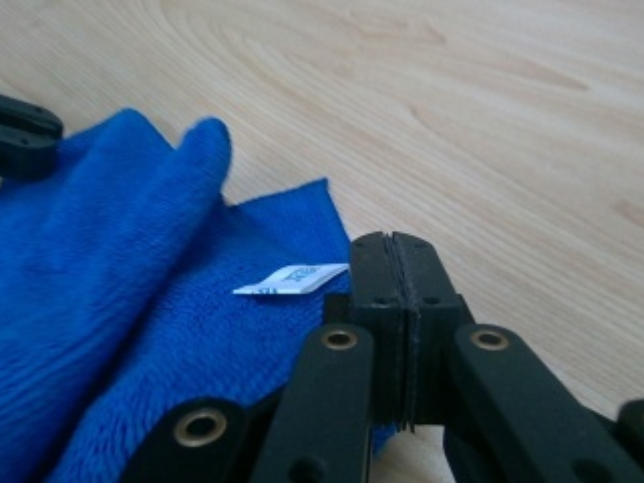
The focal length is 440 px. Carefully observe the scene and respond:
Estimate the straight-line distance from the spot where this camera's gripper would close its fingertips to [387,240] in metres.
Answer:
0.011

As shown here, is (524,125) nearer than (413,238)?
No

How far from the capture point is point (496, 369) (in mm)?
61

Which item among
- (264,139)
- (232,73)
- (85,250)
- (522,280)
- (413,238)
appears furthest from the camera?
(232,73)

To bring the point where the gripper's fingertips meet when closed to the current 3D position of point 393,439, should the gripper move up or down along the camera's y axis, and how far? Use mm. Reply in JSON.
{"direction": "down", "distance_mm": 49}

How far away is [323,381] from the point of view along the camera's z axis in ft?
0.199

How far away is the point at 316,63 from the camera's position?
224 millimetres

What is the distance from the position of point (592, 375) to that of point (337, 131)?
0.439ft

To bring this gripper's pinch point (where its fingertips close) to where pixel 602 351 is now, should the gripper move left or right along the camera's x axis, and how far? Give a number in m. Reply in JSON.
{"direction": "right", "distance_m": 0.066}

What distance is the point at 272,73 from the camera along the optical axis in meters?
0.226

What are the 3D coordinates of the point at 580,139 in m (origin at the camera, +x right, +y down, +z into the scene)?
(0.102, -0.040, 0.166)

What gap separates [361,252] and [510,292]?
2.45 inches

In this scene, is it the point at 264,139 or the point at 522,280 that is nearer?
the point at 522,280

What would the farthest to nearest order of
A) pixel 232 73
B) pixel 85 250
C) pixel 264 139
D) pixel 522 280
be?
pixel 232 73 → pixel 264 139 → pixel 85 250 → pixel 522 280

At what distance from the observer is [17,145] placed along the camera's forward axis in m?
0.188

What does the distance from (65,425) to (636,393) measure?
162 millimetres

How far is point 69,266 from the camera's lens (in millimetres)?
164

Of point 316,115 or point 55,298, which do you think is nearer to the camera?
point 55,298

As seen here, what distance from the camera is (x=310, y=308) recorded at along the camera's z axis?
0.430 feet

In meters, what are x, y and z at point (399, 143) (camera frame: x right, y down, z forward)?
(0.033, -0.041, 0.183)

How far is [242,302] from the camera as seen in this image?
13.8 centimetres

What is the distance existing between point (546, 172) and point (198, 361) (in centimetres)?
13.8

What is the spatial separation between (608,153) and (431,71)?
0.087m

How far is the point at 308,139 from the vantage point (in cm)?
19.4

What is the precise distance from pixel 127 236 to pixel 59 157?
8.8 centimetres

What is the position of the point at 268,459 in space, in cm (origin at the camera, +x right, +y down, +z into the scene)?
(-0.6, 2.4, 4.7)

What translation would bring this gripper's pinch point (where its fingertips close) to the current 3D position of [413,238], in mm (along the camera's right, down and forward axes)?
(8, -7, 2)
